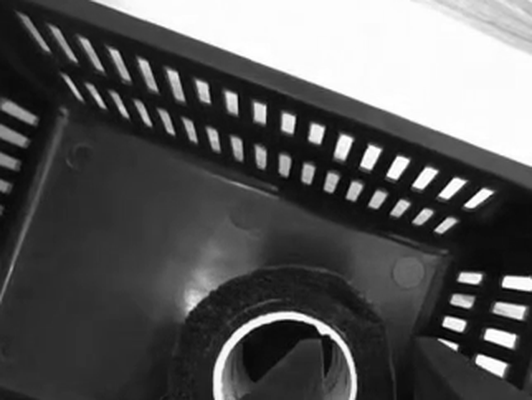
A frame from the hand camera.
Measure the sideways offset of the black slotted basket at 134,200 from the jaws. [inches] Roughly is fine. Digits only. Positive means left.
3
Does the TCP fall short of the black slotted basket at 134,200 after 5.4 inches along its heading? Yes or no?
No.
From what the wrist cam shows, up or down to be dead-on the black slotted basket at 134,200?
up
